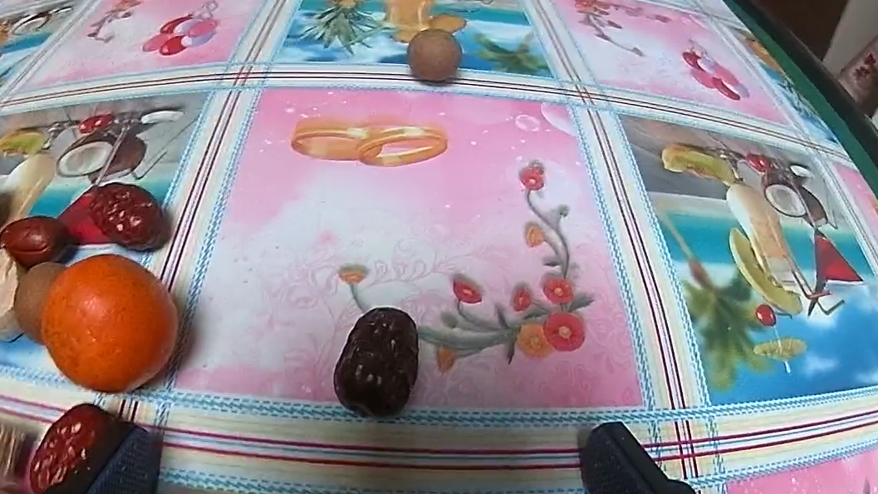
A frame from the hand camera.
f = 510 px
**Turning the image 90 degrees clockwise, in which half would the orange at (110, 318) land, bottom or top?
[A] top
[B] bottom**
A

**A tray lid slides in from the camera's right side. Which is hidden first: the dark date at (377, 363) or the orange at (110, 318)?
[A] the orange
[B] the dark date**
B

**If you scanned the image starting at its right edge, which would you reach last, the dark date at (377, 363) or the red date at (128, 216)?
[A] the dark date
[B] the red date**
B

**Suppose the wrist-camera picture is spun 180 degrees. Of the red date at (128, 216) or the dark date at (377, 363), which ends up closer to the image's top?
[A] the dark date
[B] the red date**
A

**If the items were listed from top to bottom as they appear in the image, would the red date at (128, 216) come before the orange at (110, 318)?
[A] no
[B] yes**
B

